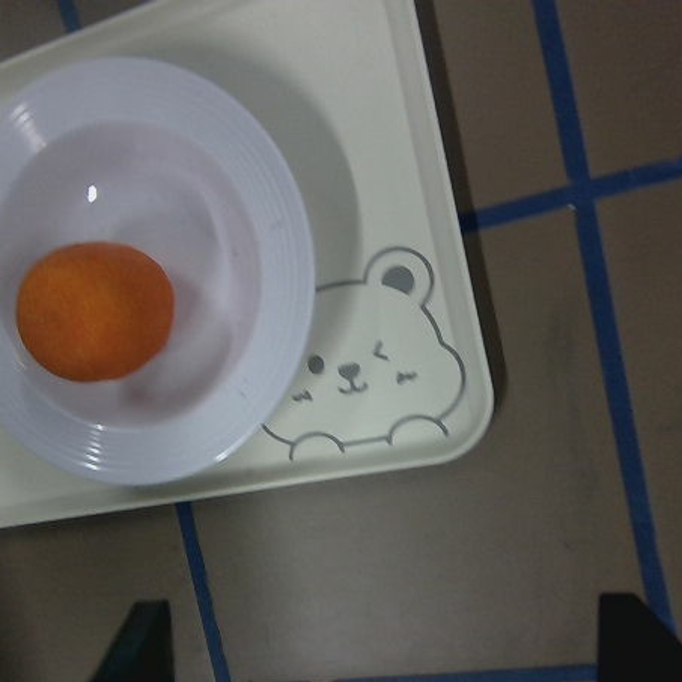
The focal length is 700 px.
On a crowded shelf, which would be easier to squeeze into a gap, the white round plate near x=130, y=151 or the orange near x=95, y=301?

the orange

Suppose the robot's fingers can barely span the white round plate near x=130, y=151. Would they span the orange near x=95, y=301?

yes

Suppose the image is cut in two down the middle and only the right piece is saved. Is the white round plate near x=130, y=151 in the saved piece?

no

